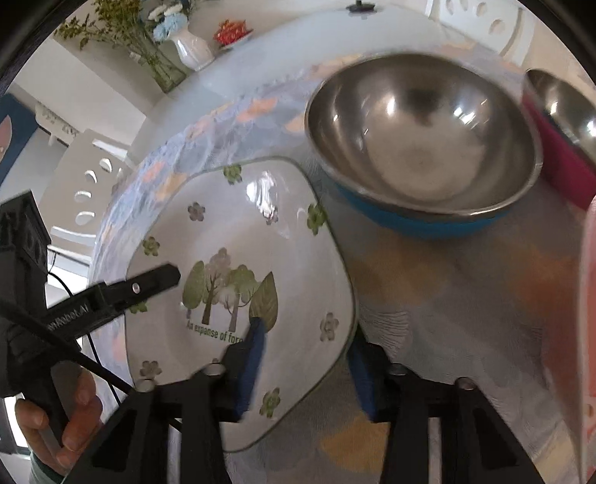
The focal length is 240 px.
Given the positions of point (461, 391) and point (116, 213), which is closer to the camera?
point (461, 391)

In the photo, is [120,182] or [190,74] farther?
[190,74]

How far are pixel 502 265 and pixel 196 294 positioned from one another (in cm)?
21.4

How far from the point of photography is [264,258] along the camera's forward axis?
157 mm

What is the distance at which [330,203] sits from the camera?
0.524ft

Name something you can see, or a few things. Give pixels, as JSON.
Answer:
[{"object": "blue bowl", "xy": [421, 145]}, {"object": "red bowl", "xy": [567, 129]}, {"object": "pink bowl", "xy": [593, 317]}]

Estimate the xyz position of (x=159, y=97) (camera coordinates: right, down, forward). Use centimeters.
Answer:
(-46.1, -50.0, 58.7)

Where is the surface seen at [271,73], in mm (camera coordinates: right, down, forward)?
(-41, -262, 299)

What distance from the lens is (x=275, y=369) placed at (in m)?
0.119

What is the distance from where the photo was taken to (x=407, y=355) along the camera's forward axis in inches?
4.12

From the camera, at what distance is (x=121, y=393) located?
16.7 centimetres

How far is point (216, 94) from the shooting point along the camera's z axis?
1.143 ft

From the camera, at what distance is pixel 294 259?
0.146 metres

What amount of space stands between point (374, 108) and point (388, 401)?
0.144m

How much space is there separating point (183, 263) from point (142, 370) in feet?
0.320

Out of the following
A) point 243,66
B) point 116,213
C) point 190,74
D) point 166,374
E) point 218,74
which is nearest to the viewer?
point 166,374

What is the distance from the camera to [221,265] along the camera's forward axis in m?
0.171

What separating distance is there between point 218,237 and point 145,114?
2.272 ft
